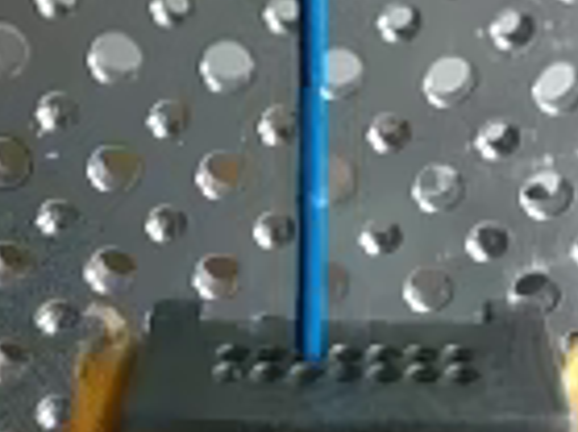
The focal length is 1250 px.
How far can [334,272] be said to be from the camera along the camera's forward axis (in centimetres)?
23.6

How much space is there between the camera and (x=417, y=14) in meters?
0.222

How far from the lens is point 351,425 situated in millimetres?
114

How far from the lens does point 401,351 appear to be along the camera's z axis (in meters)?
0.123

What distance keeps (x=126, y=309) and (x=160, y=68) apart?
47mm

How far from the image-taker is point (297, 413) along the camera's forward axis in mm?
116

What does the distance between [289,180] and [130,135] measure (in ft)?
0.098

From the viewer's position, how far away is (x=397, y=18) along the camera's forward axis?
0.226 meters

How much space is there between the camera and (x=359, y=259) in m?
0.234

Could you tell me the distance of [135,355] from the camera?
13.1cm

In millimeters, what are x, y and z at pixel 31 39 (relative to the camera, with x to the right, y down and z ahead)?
(-45, -31, 222)

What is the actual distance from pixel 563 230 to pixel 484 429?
4.88 inches

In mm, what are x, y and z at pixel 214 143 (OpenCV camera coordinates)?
(-14, -13, 228)

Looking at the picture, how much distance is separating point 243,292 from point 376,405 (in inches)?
4.80

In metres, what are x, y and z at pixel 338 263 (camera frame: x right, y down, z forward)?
(0.009, 0.009, 0.235)

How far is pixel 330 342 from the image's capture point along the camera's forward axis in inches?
4.92
